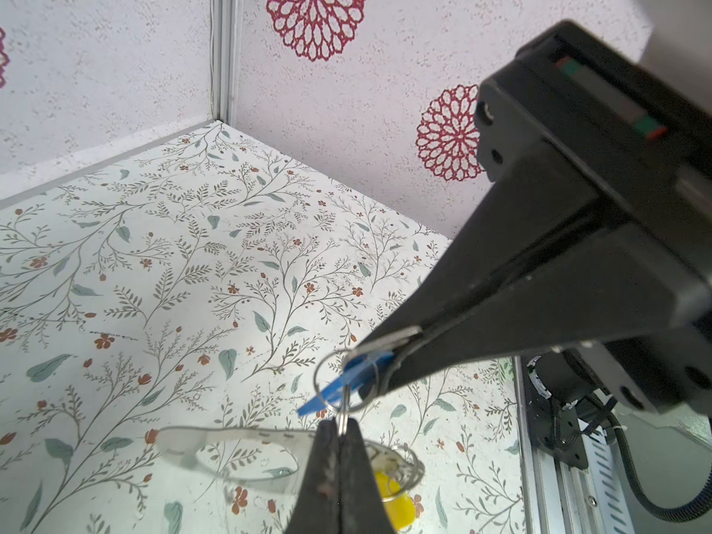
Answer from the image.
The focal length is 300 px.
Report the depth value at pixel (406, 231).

0.621 m.

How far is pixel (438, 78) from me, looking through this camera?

0.563 m.

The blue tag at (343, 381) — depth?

0.092 m.

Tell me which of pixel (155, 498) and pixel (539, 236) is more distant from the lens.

Pixel (155, 498).

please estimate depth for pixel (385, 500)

0.063 m.

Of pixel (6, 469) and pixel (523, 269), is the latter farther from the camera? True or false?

False.

